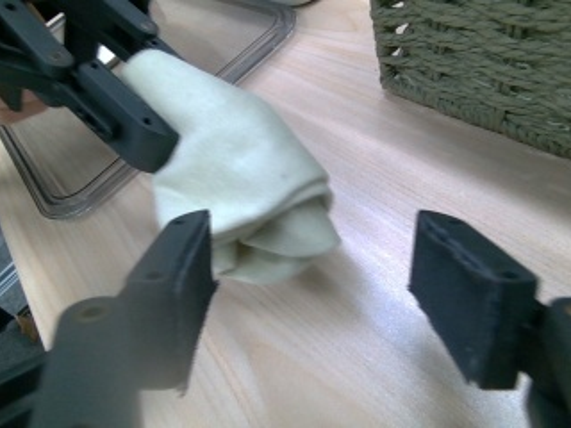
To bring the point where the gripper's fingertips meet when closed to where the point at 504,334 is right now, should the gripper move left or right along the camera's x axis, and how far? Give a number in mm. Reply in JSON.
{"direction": "right", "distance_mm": 32}

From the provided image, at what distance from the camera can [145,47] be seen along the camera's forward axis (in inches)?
6.30

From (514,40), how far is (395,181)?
0.064 m

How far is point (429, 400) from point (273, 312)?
0.196 feet

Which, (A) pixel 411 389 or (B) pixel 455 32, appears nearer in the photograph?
(A) pixel 411 389

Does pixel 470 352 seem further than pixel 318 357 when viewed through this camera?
No

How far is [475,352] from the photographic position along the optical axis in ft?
0.244

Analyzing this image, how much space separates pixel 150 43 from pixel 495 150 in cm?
14.8

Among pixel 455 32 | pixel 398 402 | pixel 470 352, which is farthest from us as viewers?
pixel 455 32

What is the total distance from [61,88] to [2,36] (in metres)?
0.025

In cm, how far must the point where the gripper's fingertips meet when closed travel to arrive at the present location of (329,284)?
4.2

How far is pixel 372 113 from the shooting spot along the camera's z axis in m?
0.190

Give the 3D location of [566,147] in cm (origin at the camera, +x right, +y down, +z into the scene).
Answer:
(10.1, -2.4, 14.1)

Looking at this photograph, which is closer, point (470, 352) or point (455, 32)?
point (470, 352)

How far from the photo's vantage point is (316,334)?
138 millimetres

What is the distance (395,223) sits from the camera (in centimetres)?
15.3

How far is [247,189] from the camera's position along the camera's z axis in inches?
4.67

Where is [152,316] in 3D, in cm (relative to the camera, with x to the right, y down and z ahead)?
(-2.3, 1.8, 6.8)

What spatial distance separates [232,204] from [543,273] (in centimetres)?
10.2

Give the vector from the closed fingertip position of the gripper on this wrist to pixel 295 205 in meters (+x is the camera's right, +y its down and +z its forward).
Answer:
(-0.004, -0.009, 0.006)

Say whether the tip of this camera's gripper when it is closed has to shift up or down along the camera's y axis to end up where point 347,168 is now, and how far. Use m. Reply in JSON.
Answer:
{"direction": "up", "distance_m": 0.027}

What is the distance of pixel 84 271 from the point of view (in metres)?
0.193

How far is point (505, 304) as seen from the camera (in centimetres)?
6.7

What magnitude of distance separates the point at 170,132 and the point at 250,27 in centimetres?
17.4

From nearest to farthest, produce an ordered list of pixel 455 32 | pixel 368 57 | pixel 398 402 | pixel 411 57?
pixel 398 402 < pixel 455 32 < pixel 411 57 < pixel 368 57

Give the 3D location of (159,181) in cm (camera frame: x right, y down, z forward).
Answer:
(-4.5, -1.2, 13.7)

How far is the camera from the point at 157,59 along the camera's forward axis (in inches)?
5.52
